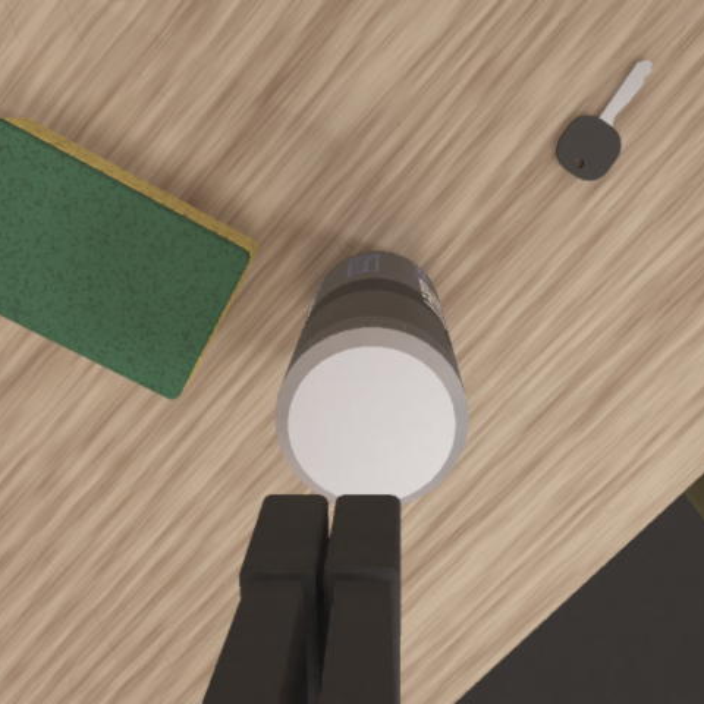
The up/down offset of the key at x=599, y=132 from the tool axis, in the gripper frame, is 4.0 centimeters up.
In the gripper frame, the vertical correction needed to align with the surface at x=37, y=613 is 17.5 centimeters down.
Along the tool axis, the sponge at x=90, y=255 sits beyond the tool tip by 20.9 centimeters.
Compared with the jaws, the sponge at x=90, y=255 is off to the left.
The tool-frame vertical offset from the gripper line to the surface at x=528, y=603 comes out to 17.4 centimeters down.
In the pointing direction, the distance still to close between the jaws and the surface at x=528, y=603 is 23.4 centimeters.
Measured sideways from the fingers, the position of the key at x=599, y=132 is 8.6 centimeters right.
